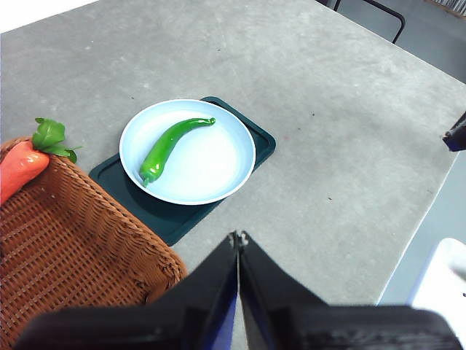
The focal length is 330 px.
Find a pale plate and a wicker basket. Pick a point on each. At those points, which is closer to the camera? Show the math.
Pale plate: at (211, 162), depth ~ 51.5 cm
Wicker basket: at (75, 249), depth ~ 39.5 cm
Depths: 39.5 < 51.5
Closer to the camera: wicker basket
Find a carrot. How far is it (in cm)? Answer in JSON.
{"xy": [26, 160], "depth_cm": 38.5}
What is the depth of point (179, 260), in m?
0.36
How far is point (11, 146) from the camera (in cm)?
40.5
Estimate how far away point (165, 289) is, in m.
0.35
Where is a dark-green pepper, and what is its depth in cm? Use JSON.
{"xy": [151, 169], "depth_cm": 45.6}
